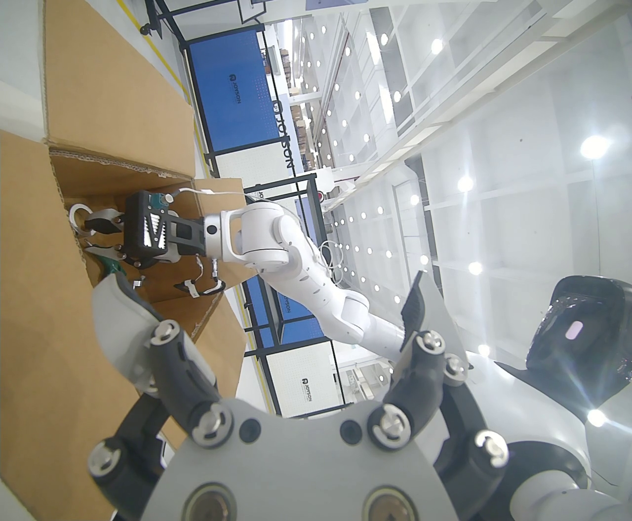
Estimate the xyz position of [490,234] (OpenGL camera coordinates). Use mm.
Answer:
(3203, 510, -3909)

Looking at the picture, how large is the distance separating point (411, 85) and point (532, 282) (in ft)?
12.59

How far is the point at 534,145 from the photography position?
3.15 metres

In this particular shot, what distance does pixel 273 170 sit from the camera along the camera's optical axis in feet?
10.03

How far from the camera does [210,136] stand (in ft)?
9.81

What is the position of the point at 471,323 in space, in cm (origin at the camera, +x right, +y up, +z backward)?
(324.4, -114.0, -442.0)

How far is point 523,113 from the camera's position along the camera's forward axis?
3.17 m

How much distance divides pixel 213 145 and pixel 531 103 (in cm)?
448.5

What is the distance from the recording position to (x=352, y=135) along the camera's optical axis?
18.347ft

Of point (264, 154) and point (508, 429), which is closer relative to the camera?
point (508, 429)

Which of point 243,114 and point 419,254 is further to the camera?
point 419,254

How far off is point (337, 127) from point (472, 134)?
2.98 m

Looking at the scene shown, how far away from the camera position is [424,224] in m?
4.95

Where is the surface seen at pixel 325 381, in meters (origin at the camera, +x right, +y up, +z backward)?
(0.322, -1.606, -3.216)

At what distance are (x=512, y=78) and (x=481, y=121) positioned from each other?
68.0 cm

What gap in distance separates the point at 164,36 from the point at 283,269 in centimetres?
357.5

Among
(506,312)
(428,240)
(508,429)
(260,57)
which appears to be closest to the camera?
(508,429)

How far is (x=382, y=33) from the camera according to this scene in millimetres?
3820

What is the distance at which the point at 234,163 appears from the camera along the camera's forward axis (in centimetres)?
305.3

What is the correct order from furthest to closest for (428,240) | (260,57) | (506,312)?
1. (428,240)
2. (506,312)
3. (260,57)

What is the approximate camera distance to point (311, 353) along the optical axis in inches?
124.13

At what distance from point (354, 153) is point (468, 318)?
4.42m

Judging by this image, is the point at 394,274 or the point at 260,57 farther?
the point at 394,274
